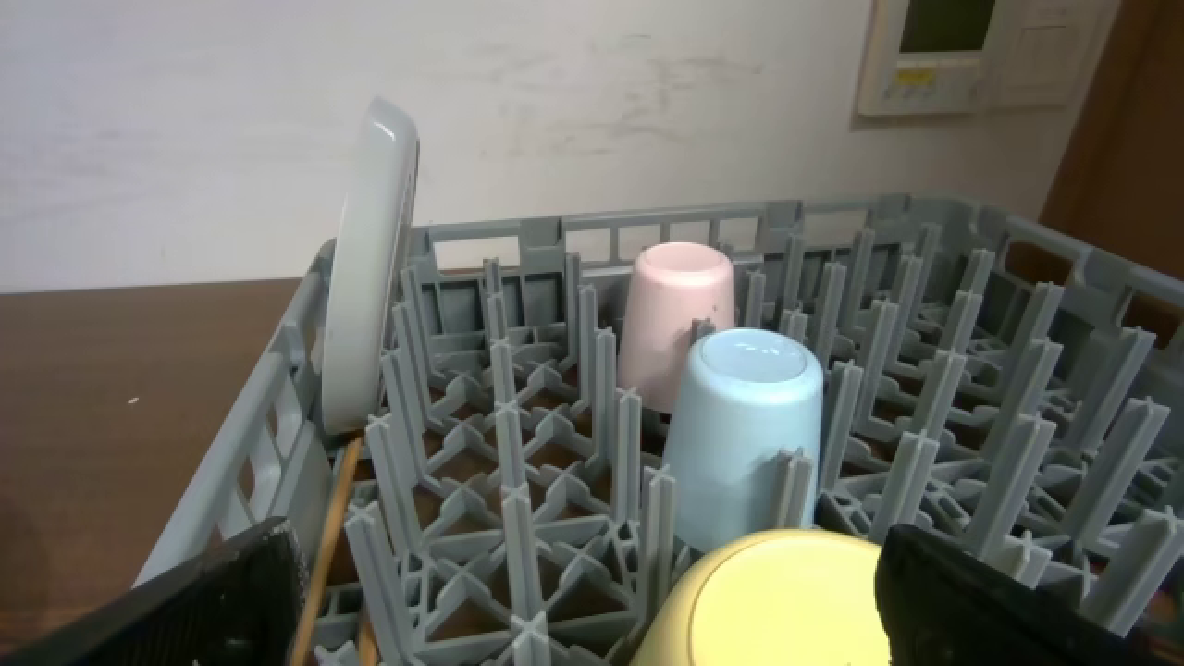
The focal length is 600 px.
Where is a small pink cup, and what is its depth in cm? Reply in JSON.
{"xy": [685, 274], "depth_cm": 33.1}
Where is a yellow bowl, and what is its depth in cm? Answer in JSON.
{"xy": [770, 604], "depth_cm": 17.3}
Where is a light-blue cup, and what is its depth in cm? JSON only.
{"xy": [750, 389], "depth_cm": 23.6}
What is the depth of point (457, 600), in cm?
26.0
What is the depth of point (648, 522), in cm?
22.6
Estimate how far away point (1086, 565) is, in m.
0.269
